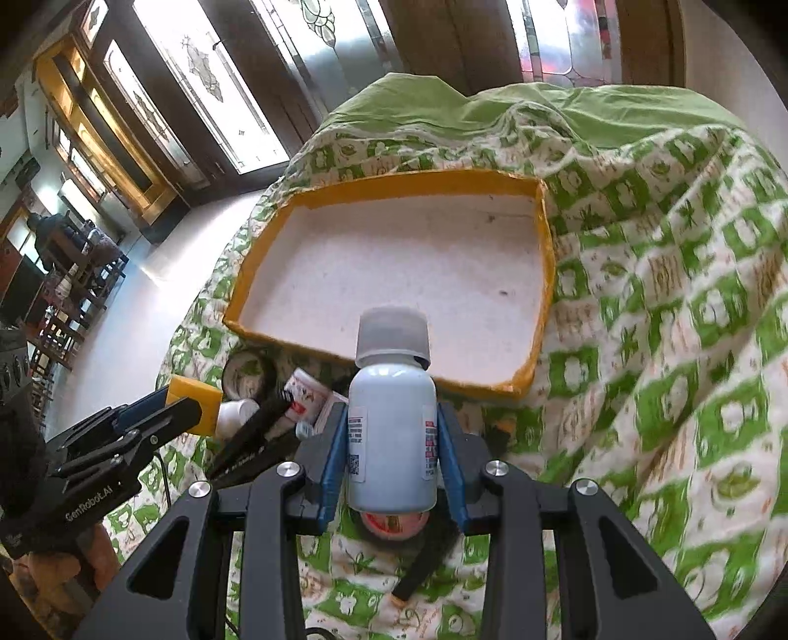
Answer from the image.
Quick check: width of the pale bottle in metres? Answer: 0.032 m
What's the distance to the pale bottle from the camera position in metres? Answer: 0.097 m
